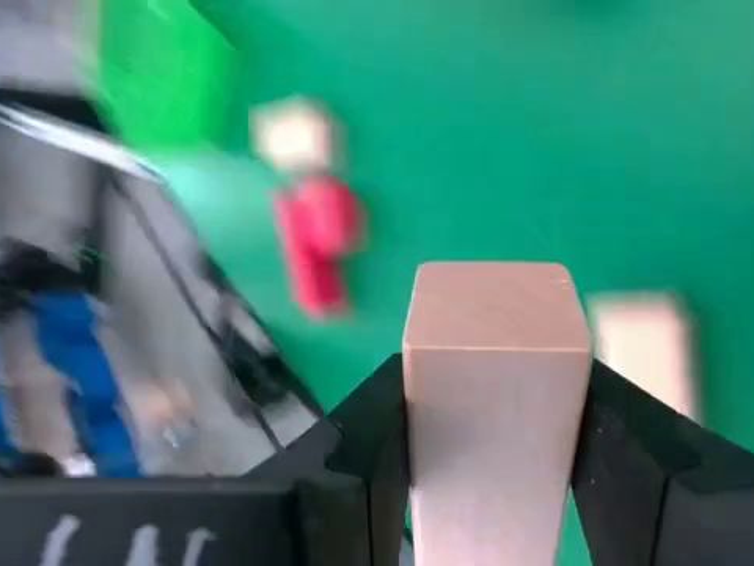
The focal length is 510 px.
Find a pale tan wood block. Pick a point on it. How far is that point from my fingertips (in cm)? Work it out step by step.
Where the fingertips would meet: at (475, 373), depth ≈ 10.9 cm
Pale tan wood block: at (495, 335), depth ≈ 8.0 cm
Forward = object depth − fingertip depth = 8.0 − 10.9 = -2.9 cm
Right of the fingertips ≈ 0.0 cm
Down from the fingertips ≈ -1.1 cm
Straight-line distance = √(forward² + right² + down²) = √((-2.9)² + 0.0² + (-1.1)²) = 3.1 cm
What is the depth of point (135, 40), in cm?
44.4
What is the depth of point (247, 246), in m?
0.412
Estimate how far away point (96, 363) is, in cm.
293.1
